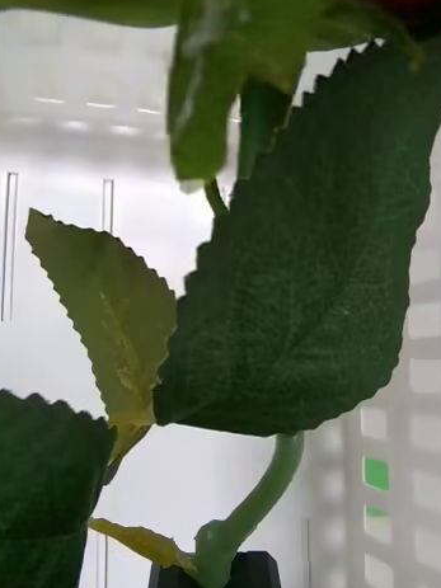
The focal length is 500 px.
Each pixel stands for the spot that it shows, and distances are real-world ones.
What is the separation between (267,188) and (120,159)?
206mm

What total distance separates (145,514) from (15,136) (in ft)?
0.653

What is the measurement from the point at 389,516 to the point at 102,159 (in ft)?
0.748

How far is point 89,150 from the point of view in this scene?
0.844 ft

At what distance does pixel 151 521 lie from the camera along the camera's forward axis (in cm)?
23.9

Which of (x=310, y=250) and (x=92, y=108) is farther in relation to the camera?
(x=92, y=108)

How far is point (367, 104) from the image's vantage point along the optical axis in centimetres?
7.1

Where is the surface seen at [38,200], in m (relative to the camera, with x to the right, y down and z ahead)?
(-0.091, -0.047, 0.248)

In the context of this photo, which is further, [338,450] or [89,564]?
[338,450]

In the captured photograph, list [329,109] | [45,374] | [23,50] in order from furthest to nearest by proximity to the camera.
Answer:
[45,374] → [23,50] → [329,109]

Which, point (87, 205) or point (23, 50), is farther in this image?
point (87, 205)

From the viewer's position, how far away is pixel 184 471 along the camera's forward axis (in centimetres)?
24.6

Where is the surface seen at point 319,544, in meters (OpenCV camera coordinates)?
(0.052, 0.131, 0.256)

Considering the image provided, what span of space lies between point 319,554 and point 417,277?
0.495 feet

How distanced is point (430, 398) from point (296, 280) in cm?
17.5

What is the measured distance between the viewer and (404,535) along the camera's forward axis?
0.229 metres

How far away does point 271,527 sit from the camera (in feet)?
0.826

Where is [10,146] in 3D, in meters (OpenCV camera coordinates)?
(-0.105, -0.073, 0.249)

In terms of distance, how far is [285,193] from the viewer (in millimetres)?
71

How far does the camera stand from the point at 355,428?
0.262m

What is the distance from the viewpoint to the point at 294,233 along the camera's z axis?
0.072 metres

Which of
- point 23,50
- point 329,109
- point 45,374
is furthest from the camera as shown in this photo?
point 45,374

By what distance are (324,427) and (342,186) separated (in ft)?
0.703
